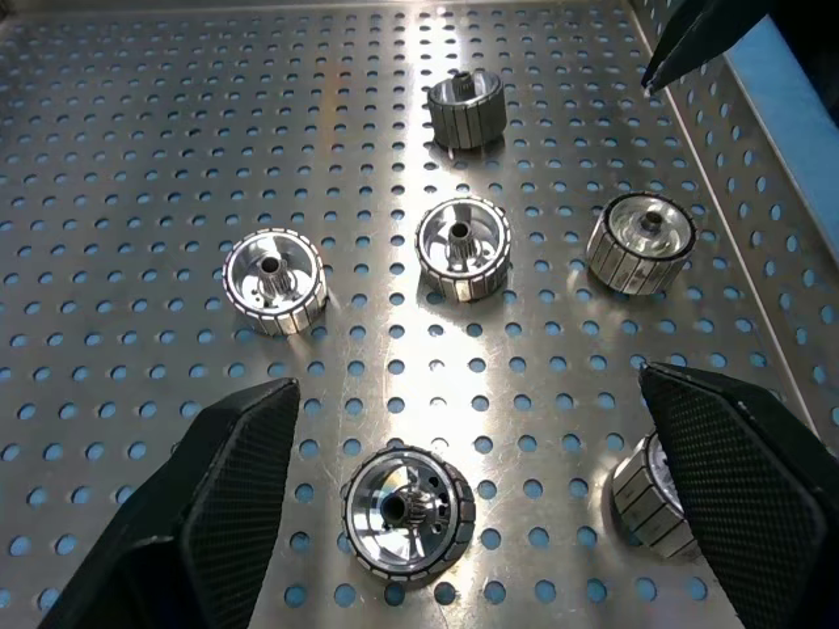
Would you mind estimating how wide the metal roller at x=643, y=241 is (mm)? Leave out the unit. 35
